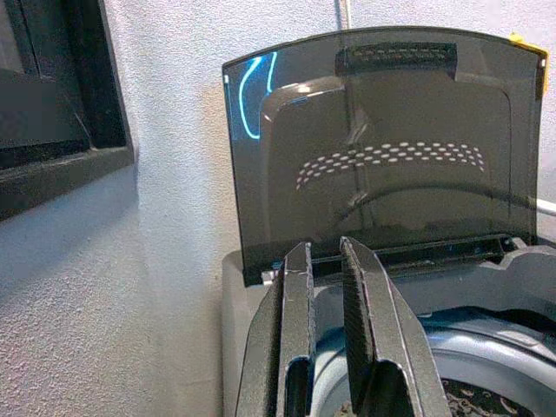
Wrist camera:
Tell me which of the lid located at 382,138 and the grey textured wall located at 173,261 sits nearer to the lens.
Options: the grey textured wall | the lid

the lid

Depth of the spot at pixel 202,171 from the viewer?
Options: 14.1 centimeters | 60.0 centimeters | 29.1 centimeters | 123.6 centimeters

60.0 centimeters

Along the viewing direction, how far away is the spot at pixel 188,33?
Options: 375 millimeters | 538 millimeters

538 millimeters

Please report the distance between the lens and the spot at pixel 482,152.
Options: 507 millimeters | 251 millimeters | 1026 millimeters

507 millimeters

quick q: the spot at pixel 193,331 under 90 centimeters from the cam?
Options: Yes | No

Yes

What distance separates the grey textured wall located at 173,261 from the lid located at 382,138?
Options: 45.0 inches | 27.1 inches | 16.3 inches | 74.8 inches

16.3 inches

